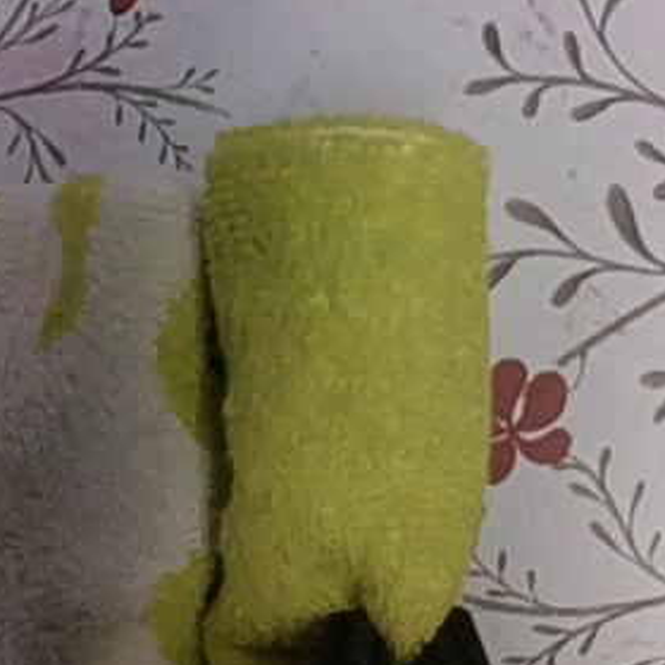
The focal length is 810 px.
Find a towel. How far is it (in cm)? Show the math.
Location: (344, 227)
Edges: (229, 462), (483, 479)
Apparent size = sqrt((483 - 229)^2 + (479 - 462)^2) = 255 px
Actual size ≈ 3.0 cm
Distance from the camera = focal length * actual size / apparent size = 810 * 3.0 / 255 = 9.5 cm
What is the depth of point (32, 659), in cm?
9.2
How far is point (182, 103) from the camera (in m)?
0.12
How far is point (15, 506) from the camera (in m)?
0.10
